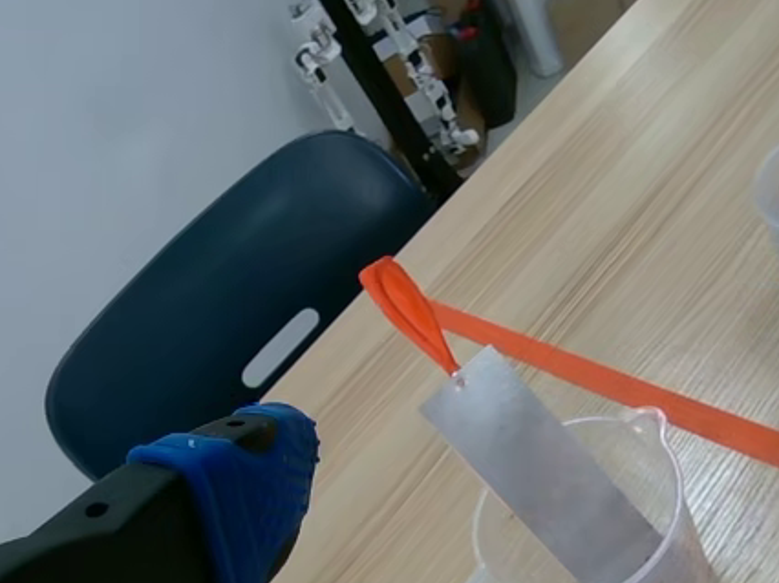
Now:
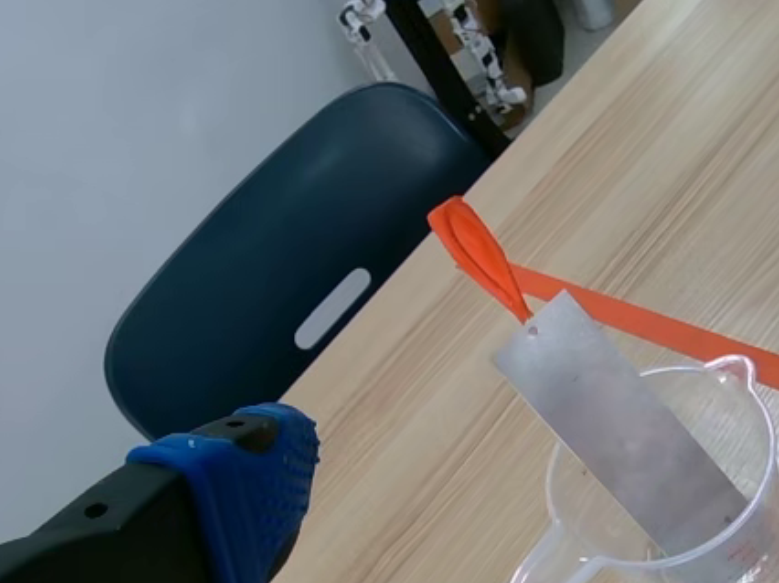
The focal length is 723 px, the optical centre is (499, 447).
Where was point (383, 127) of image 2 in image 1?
[331, 172]
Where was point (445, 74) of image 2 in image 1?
[399, 114]
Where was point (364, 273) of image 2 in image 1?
[313, 312]
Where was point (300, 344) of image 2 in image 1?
[247, 382]
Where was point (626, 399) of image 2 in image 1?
[549, 447]
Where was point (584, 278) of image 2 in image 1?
[521, 324]
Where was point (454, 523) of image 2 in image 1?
[392, 563]
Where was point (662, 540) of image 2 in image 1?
[587, 580]
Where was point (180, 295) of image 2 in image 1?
[125, 333]
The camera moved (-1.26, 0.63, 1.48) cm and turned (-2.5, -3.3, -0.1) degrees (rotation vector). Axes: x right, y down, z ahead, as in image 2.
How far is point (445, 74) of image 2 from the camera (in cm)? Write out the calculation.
In image 1: (399, 114)
Lens distortion: small
With the camera's turn undone = (399, 114) rotated by (2.5, 3.3, 0.1) degrees = (440, 77)
Shift in x = 440 - 445 = -5 px, too small to triangulate
Depth by eye ~ 188.8 cm
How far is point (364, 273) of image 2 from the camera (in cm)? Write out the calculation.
In image 1: (313, 312)
Lens distortion: small
With the camera's turn undone = (313, 312) rotated by (2.5, 3.3, 0.1) degrees = (356, 281)
Shift in x = 356 - 364 = -8 px, too small to triangulate
Depth by eye ~ 78.8 cm
